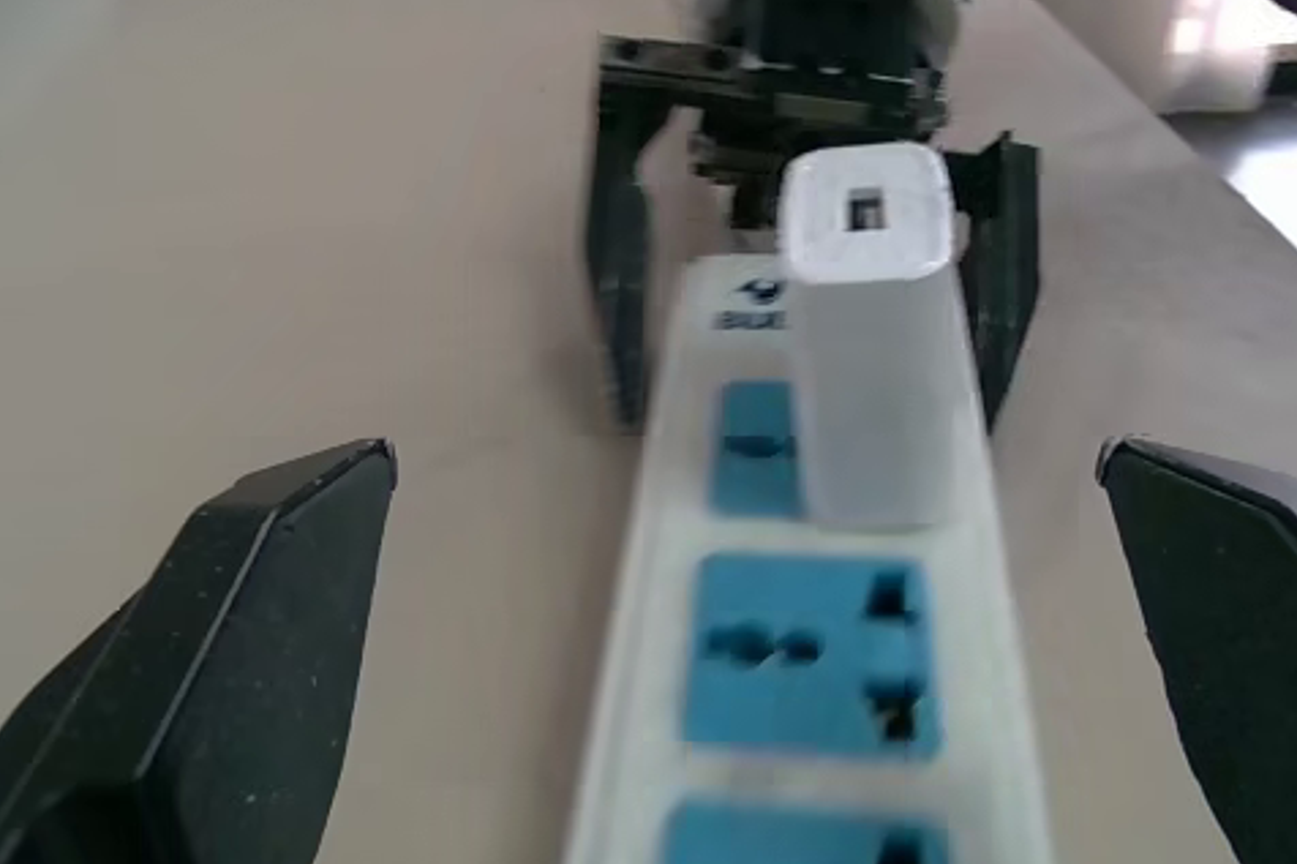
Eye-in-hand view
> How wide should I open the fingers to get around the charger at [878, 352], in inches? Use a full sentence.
The charger at [878, 352] has a width of 1.0 inches.
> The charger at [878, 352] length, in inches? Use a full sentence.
The estimate for the length of the charger at [878, 352] is 2.3 inches.
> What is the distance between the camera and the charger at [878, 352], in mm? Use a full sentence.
The camera sees the charger at [878, 352] at a depth of 149 millimeters.
